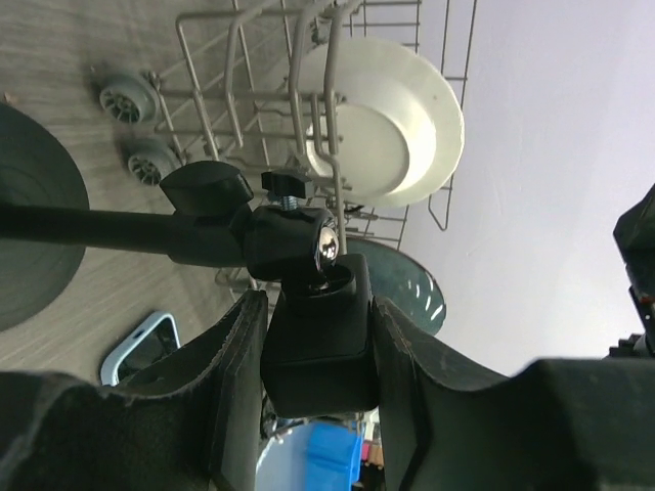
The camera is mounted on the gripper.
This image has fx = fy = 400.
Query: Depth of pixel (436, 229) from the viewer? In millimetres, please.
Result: about 859 millimetres
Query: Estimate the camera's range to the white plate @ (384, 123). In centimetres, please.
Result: about 38.7 centimetres
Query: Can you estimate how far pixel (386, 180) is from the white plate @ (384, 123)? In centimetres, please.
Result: about 6.8 centimetres
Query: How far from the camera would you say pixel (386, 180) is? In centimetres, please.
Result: about 43.5 centimetres
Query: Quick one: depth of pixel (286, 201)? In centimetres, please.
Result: about 13.5 centimetres
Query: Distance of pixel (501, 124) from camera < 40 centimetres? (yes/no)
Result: no
